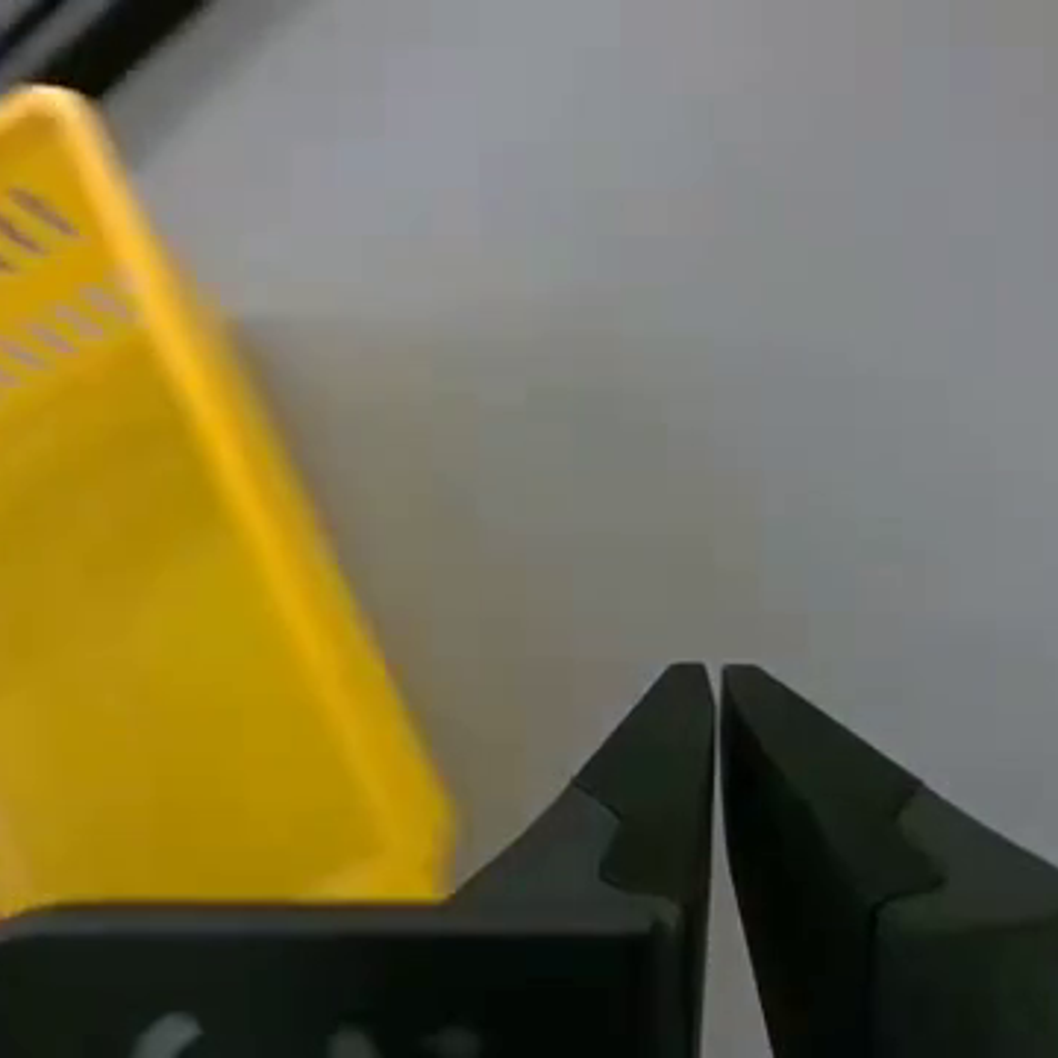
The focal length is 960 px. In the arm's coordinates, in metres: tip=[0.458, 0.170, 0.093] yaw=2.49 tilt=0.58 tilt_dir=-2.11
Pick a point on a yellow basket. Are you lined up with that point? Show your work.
Yellow basket: pixel (4, 589)
Going straight down, the gripper lands at: (711, 725)
Error right in the picture ≈ -0.148 m
Error up in the picture ≈ 0.028 m
Picture right, in the arm's axes = (cos(yaw), sin(yaw)) = (cos(2.49), sin(2.49)) = (-0.795, 0.606)
Picture up, in the arm's axes = (-sin(yaw), cos(yaw)) = (-0.606, -0.795)
Move = error right × picture right + error up × picture up = -0.148 × (-0.795, 0.606) + 0.028 × (-0.606, -0.795) = (0.101, -0.112) m
Target = tip + move = (0.458, 0.170) + (0.101, -0.112) = (0.559, 0.058) m
Distance to move = √(0.101² + (-0.112)²) = 0.151 m
Lined up (within 0.02 m)? 0.151 ≥ 0.02, so no
